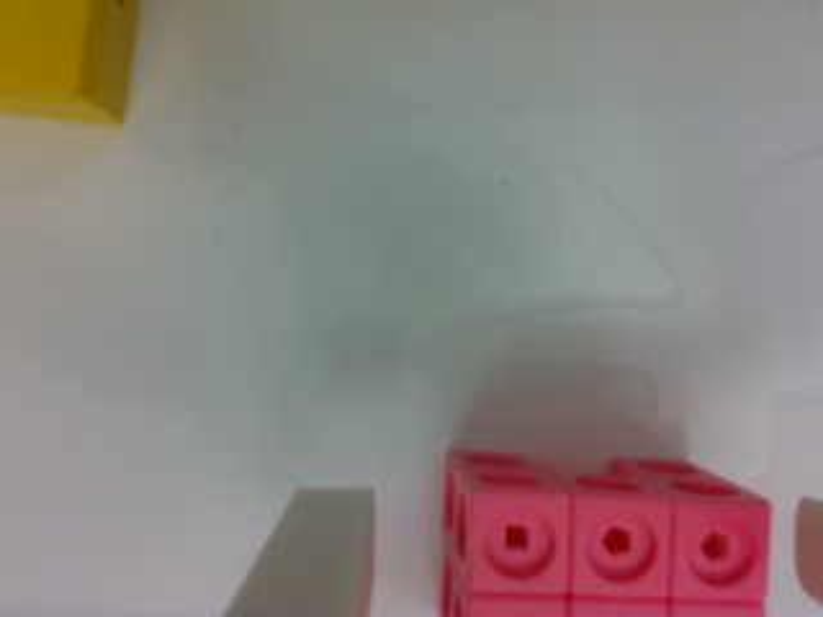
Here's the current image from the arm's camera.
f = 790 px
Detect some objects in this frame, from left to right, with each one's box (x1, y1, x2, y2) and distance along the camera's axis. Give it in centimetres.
yellow block: [0, 0, 139, 123], 15.8 cm
pink cube block: [445, 452, 571, 596], 15.4 cm
pink cube block: [566, 476, 674, 599], 15.3 cm
pink cube block: [610, 458, 720, 481], 18.1 cm
pink cube block: [656, 481, 772, 602], 15.4 cm

